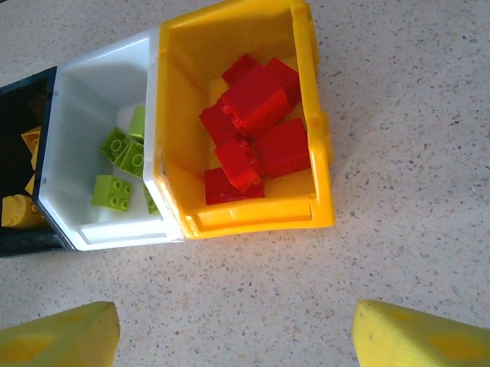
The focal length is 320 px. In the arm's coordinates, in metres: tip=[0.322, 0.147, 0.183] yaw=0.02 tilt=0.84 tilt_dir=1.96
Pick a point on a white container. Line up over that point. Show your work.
White container: at (100, 86)
Going straight down, the gripper lands at: (318, 306)
Gap right in the image ≈ -0.193 m
Gap up in the image ≈ 0.219 m
Image right, in the arm's axes = (cos(yaw), sin(yaw)) = (cos(0.02), sin(0.02)) = (1.000, 0.020)
Image up, in the arm's axes = (-sin(yaw), cos(yaw)) = (-0.020, 1.000)
Move = gap right × image right + gap up × image up = -0.193 × (1.000, 0.020) + 0.219 × (-0.020, 1.000) = (-0.197, 0.215) m
Goal = tip + move = (0.322, 0.147) + (-0.197, 0.215) = (0.125, 0.362) m
Length of the move = √((-0.197)² + 0.215²) = 0.292 m
Lined up before moving (within 0.02 m)? 0.292 ≥ 0.02, so no
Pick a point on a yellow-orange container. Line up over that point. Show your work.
Yellow-orange container: at (202, 42)
Going straight down, the gripper lands at: (318, 306)
Gap right in the image ≈ -0.070 m
Gap up in the image ≈ 0.219 m
Image right, in the arm's axes = (cos(yaw), sin(yaw)) = (cos(0.02), sin(0.02)) = (1.000, 0.020)
Image up, in the arm's axes = (-sin(yaw), cos(yaw)) = (-0.020, 1.000)
Move = gap right × image right + gap up × image up = -0.070 × (1.000, 0.020) + 0.219 × (-0.020, 1.000) = (-0.074, 0.218) m
Goal = tip + move = (0.322, 0.147) + (-0.074, 0.218) = (0.248, 0.365) m
Length of the move = √((-0.074)² + 0.218²) = 0.230 m
Lined up before moving (within 0.02 m)? 0.230 ≥ 0.02, so no
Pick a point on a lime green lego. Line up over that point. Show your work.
Lime green lego: at (113, 192)
Going straight down, the gripper lands at: (318, 306)
Gap right in the image ≈ -0.183 m
Gap up in the image ≈ 0.108 m
Image right, in the arm's axes = (cos(yaw), sin(yaw)) = (cos(0.02), sin(0.02)) = (1.000, 0.020)
Image up, in the arm's axes = (-sin(yaw), cos(yaw)) = (-0.020, 1.000)
Move = gap right × image right + gap up × image up = -0.183 × (1.000, 0.020) + 0.108 × (-0.020, 1.000) = (-0.185, 0.104) m
Goal = tip + move = (0.322, 0.147) + (-0.185, 0.104) = (0.137, 0.251) m
Length of the move = √((-0.185)² + 0.104²) = 0.212 m
Lined up before moving (within 0.02 m)? 0.212 ≥ 0.02, so no
